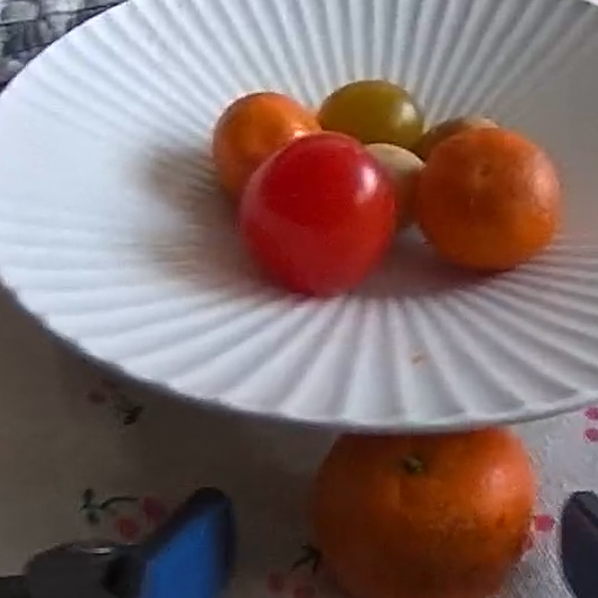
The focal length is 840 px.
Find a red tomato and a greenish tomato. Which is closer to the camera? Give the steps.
Red tomato: at (317, 214), depth: about 18.8 cm
Greenish tomato: at (371, 111), depth: about 23.7 cm
Comparison: 18.8 < 23.7
Closer to the camera: red tomato
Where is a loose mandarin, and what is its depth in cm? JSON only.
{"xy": [422, 520], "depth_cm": 14.1}
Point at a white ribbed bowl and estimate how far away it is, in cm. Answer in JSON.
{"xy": [143, 329], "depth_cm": 16.3}
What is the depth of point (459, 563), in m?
0.141
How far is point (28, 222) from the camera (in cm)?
18.0
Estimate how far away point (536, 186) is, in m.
0.203
